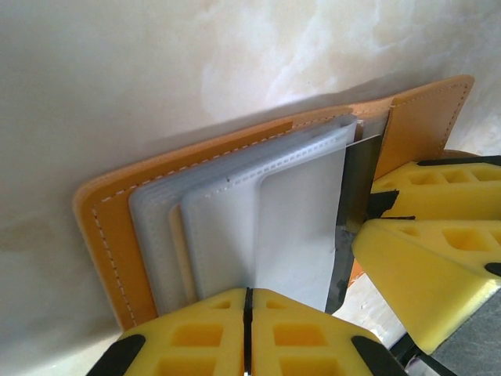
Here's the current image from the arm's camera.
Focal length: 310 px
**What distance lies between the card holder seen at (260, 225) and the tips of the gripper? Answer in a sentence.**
The card holder seen at (260, 225) sits 27 mm from the gripper's fingertips.

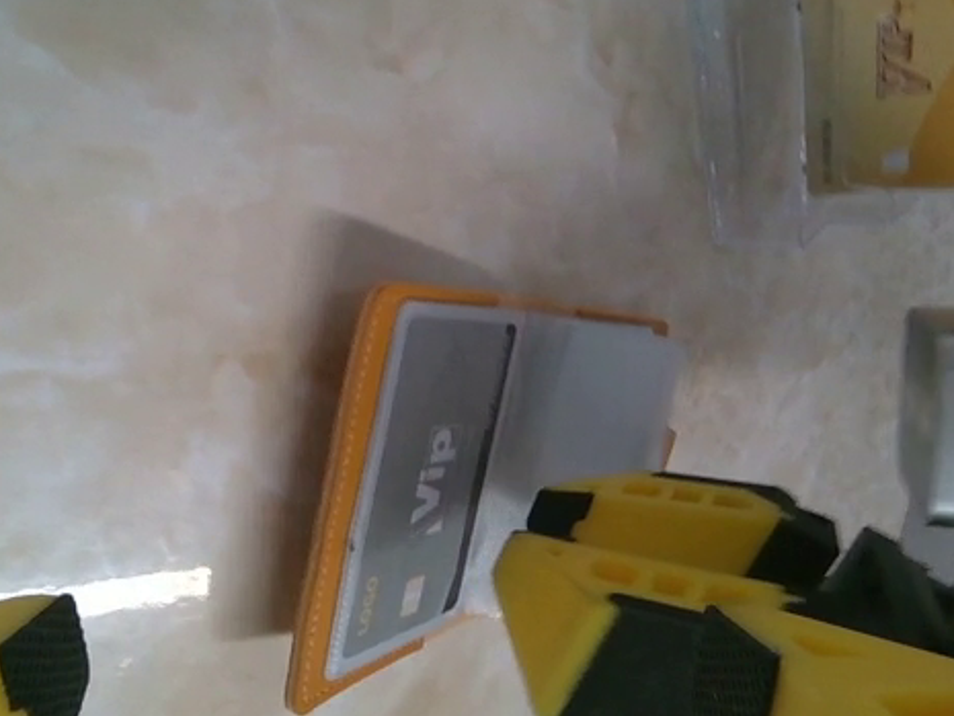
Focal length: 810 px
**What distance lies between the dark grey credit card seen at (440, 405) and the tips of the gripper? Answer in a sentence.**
The dark grey credit card seen at (440, 405) sits 109 mm from the gripper's fingertips.

